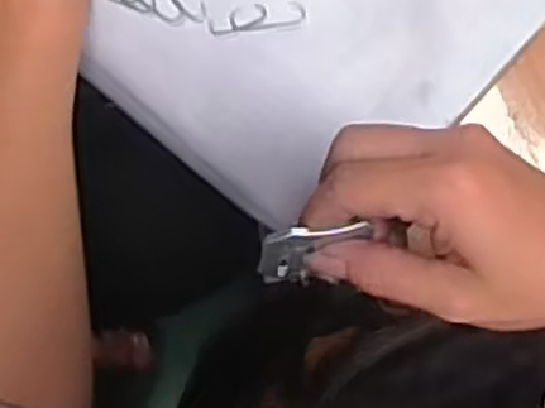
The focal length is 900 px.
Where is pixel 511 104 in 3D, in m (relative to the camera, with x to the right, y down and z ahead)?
(0.186, -0.078, 0.685)

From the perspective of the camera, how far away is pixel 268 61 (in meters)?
0.53

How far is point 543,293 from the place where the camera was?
11.96 inches

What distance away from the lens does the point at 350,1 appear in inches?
20.69

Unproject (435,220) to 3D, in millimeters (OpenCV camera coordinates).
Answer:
(55, 6, 301)

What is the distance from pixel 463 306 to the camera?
314mm

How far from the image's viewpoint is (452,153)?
0.31 m

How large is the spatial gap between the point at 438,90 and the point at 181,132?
0.15 meters

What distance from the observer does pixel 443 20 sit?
52.1cm

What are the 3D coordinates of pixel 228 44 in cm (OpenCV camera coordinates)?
(-2.5, -9.2, 52.8)

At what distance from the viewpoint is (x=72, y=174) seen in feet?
1.53

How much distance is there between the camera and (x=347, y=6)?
52.5 centimetres

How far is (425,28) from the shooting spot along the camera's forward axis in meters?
0.52
